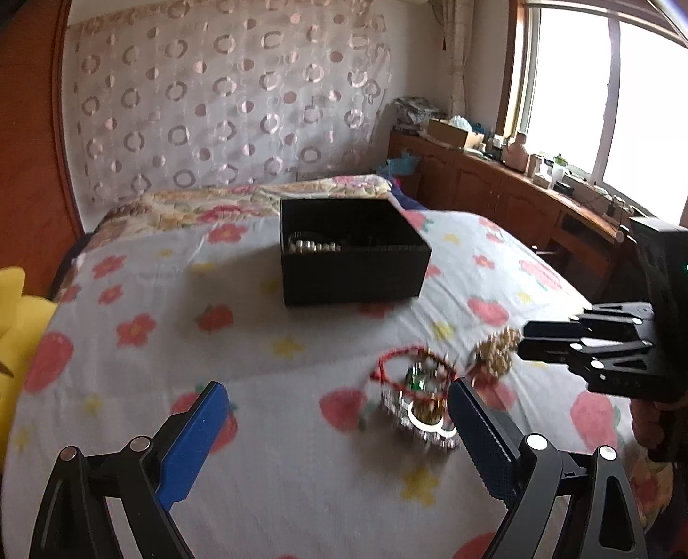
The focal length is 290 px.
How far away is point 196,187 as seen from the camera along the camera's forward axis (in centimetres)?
178.4

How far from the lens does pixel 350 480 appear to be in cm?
13.3

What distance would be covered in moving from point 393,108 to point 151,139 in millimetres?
1782

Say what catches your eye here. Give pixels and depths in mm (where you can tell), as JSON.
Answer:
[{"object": "black open box", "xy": [352, 251], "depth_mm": 226}, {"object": "cream pearl necklace", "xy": [494, 353]}, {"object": "red braided bracelet", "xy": [410, 373]}, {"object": "wooden cabinet", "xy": [503, 185], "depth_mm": 1313}]

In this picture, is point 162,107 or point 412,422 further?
point 162,107

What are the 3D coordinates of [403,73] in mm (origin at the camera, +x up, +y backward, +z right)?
(1632, -1824, 466)

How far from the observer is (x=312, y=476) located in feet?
0.439

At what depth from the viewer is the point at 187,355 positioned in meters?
0.193

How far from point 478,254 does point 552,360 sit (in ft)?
0.773

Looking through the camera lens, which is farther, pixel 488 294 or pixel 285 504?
pixel 488 294

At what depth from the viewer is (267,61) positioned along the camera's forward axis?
147.0 cm

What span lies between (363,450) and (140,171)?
2.146 meters

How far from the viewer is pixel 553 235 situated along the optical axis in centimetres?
109.0

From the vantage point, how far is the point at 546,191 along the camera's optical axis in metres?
1.105

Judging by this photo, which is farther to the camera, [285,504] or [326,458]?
[326,458]

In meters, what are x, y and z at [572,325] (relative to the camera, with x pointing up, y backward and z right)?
(-0.032, -0.175, 0.183)

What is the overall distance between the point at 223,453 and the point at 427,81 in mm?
2608

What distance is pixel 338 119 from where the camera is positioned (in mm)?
1891
